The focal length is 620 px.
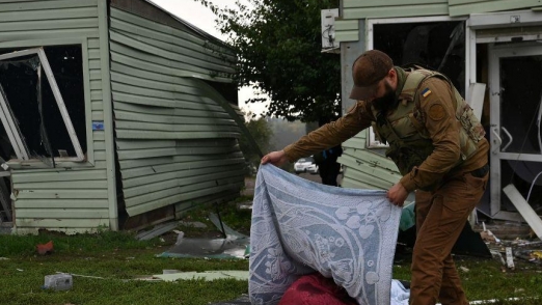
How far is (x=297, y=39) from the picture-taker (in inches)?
522

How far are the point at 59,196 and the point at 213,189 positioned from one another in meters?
4.28

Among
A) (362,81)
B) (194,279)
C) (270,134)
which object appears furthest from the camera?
(270,134)

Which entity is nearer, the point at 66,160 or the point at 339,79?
the point at 66,160

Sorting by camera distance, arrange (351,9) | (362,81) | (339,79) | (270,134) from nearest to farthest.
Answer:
(362,81) → (351,9) → (339,79) → (270,134)

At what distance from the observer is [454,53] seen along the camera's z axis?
941 cm

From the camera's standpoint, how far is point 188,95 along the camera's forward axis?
1160 centimetres

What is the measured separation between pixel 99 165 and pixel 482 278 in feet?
18.2

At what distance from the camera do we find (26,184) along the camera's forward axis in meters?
9.16

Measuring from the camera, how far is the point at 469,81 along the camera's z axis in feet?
26.7

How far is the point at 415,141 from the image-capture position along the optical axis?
3784 millimetres

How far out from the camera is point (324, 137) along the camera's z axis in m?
4.23

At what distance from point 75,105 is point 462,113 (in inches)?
268

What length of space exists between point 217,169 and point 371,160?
5312 millimetres

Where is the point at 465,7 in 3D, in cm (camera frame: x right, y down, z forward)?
(257, -191, 822)

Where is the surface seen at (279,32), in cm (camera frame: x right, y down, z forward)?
(19, -256, 1342)

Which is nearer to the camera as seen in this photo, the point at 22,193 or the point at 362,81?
the point at 362,81

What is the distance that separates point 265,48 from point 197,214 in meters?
4.18

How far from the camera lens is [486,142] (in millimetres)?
3940

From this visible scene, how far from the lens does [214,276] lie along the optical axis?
6142 mm

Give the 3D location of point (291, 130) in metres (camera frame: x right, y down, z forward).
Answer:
(1.86, -2.02, 56.87)

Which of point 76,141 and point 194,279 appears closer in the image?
point 194,279

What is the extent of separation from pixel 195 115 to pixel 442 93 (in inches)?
340
